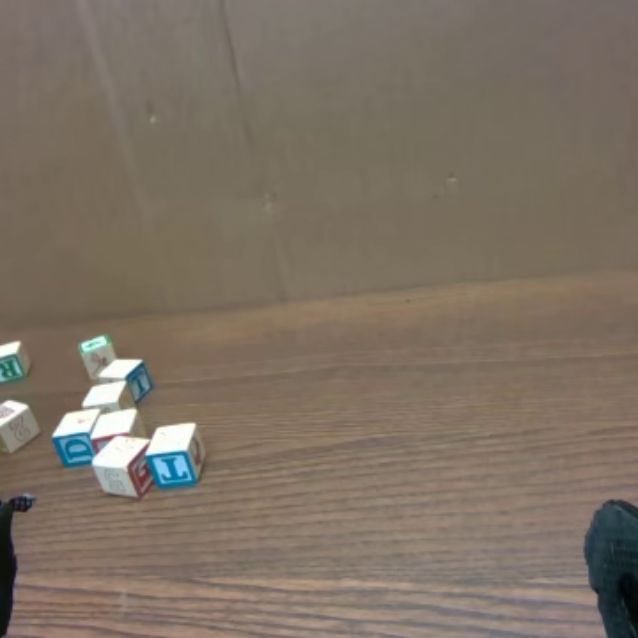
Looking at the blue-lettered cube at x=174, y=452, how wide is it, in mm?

approximately 38 millimetres

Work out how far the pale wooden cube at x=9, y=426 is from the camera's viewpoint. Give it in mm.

approximately 467 millimetres

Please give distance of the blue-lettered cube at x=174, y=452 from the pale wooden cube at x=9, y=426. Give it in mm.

approximately 176 millimetres

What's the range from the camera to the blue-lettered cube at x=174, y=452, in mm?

approximately 385 millimetres

